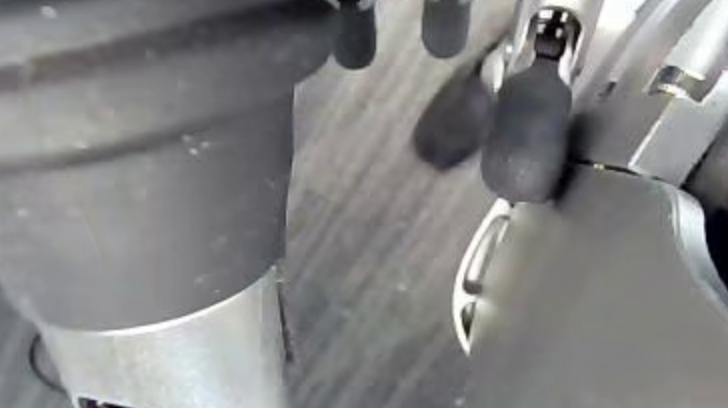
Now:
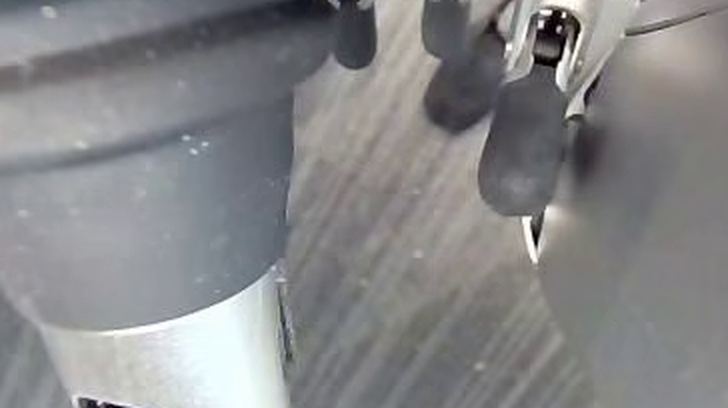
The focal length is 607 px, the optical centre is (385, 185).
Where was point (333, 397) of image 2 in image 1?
out of view
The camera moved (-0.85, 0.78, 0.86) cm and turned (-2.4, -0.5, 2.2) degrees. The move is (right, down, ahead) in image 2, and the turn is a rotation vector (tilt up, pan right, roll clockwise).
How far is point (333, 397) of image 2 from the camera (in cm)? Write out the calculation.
Same point in image 1: out of view, so can't triangulate
Depth by eye ~ 73.9 cm
